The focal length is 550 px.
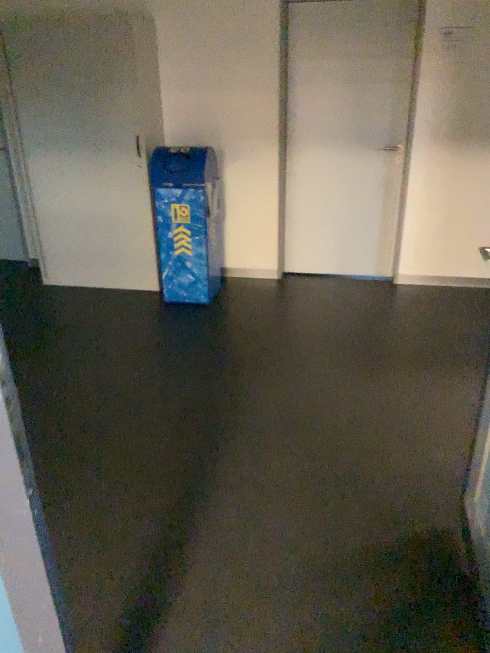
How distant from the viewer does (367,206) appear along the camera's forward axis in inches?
169

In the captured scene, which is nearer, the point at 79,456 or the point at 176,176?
the point at 79,456

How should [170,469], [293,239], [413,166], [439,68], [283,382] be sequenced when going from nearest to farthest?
[170,469] → [283,382] → [439,68] → [413,166] → [293,239]

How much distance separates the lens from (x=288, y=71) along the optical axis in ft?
13.1

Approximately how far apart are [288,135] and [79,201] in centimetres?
167

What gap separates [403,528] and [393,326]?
182 centimetres

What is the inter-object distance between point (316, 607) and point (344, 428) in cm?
99

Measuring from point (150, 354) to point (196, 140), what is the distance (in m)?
1.83

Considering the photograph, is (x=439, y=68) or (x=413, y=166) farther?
(x=413, y=166)

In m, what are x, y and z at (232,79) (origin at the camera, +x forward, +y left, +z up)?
(3.97, 0.08, 1.75)

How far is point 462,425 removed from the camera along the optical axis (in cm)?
257

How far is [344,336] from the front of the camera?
3.47 m

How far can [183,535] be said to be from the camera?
197 centimetres

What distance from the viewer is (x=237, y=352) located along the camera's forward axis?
332 cm

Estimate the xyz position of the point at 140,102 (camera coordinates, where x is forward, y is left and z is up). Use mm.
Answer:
(3744, 710, 1490)

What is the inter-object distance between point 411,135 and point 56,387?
294 centimetres

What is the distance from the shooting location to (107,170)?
3.99 meters

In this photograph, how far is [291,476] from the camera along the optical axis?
7.43 feet

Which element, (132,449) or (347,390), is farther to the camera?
(347,390)

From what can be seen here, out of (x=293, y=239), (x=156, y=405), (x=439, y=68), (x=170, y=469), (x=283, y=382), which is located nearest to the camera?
(x=170, y=469)

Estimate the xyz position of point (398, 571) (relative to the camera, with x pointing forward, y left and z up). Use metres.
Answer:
(1.81, -0.51, -0.83)

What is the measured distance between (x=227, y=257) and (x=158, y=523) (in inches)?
109

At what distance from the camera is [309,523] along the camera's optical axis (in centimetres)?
202
